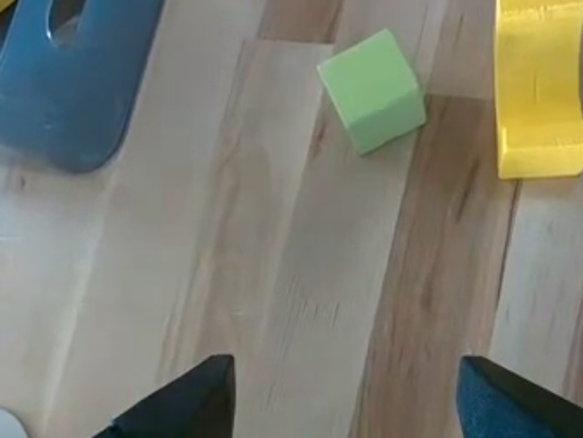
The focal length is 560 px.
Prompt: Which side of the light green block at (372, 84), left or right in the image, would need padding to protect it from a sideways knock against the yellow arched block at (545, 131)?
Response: Right

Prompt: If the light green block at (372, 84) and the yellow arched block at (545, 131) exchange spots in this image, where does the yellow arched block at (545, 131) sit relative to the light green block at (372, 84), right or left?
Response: Left

